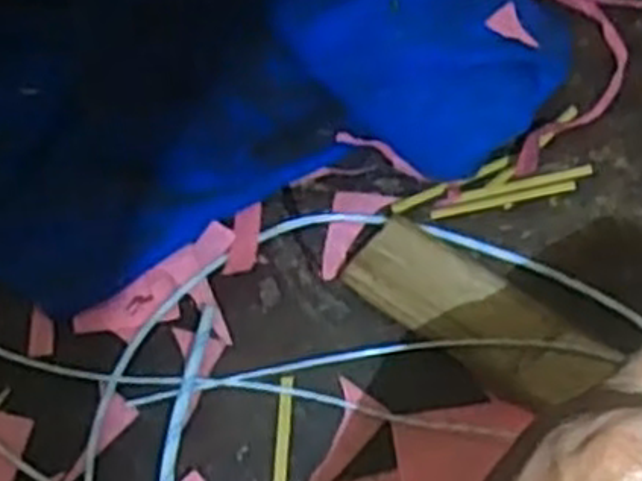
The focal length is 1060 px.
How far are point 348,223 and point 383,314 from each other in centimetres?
5.7

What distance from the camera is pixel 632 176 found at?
0.530 metres

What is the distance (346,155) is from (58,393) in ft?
0.600

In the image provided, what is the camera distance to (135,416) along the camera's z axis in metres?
0.449

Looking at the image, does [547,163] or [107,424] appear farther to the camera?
[547,163]

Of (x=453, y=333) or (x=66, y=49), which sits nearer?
(x=453, y=333)

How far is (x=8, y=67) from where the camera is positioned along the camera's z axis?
22.16 inches

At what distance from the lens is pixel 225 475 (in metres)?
0.433

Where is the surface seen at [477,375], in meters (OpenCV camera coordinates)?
(0.067, 0.058, 0.455)

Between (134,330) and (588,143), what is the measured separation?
247mm

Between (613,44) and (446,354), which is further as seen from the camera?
(613,44)

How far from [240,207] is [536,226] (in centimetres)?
14.2

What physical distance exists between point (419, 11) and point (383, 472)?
0.231 meters

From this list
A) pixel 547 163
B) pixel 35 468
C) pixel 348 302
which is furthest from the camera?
pixel 547 163

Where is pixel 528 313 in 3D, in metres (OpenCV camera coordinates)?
(0.090, 0.032, 0.462)

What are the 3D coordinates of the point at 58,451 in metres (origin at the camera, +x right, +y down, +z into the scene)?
(-0.109, 0.087, 0.439)

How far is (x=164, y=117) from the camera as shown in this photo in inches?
20.84

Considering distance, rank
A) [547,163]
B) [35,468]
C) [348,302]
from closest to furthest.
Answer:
[35,468] → [348,302] → [547,163]

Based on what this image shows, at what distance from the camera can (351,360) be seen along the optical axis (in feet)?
1.532

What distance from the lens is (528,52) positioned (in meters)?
0.523

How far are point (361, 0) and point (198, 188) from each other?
0.125m

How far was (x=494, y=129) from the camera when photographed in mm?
517

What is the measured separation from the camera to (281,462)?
43.9 cm
